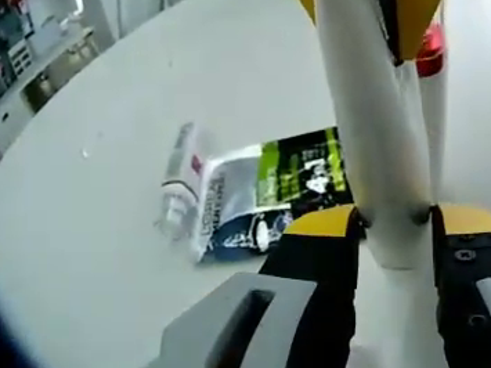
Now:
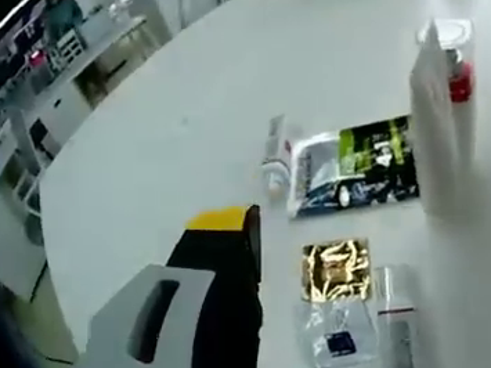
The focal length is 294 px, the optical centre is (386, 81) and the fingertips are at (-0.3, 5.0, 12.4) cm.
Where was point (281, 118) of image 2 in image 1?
[191, 125]
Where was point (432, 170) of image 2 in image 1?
[382, 199]
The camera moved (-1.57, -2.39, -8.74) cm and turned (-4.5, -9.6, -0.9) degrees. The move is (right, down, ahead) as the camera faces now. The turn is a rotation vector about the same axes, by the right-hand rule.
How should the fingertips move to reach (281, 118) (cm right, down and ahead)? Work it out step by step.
In image 1: (191, 125)
Lens distortion: too large to triangulate
Estimated depth: about 35.9 cm
Right of the camera: about -13.5 cm
Down from the camera: about 4.8 cm
From the fingertips = (right, down, depth) - fingertips = (-13.5, 4.8, 35.9) - (-0.3, 5.0, 12.4) = (-13.2, -0.2, 23.5) cm
Between the fingers? no
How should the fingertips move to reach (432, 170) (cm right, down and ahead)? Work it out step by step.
In image 1: (382, 199)
Lens distortion: small
Corrected for the turn = (382, 199) rotated by (4.5, 9.6, 0.9) degrees = (429, 174)
Shift in y = 174 - 170 = 4 px, too small to triangulate
Estimated depth: about 17.9 cm
Right of the camera: about 2.9 cm
Down from the camera: about 5.7 cm
From the fingertips = (right, down, depth) - fingertips = (2.9, 5.7, 17.9) - (-0.3, 5.0, 12.4) = (3.2, 0.7, 5.5) cm
Between the fingers? no
